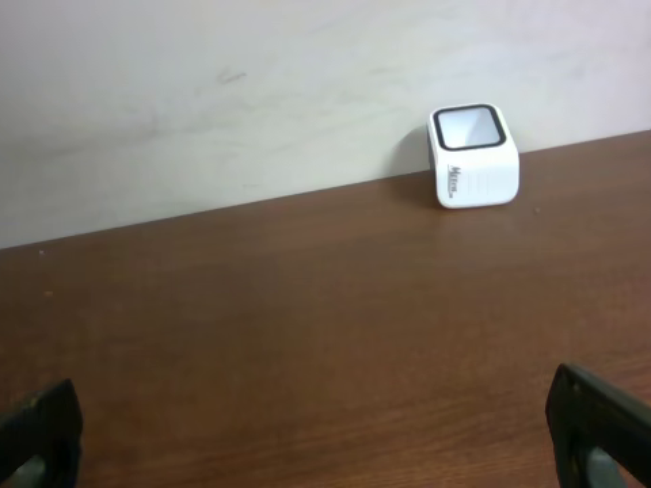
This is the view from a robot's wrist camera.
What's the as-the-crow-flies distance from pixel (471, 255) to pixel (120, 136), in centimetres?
45.7 cm
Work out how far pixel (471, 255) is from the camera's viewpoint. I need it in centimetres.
43.5 cm
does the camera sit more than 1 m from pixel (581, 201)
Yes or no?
No
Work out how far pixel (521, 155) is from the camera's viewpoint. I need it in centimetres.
62.8 cm
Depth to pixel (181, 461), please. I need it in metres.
0.281 m
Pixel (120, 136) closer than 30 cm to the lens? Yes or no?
No
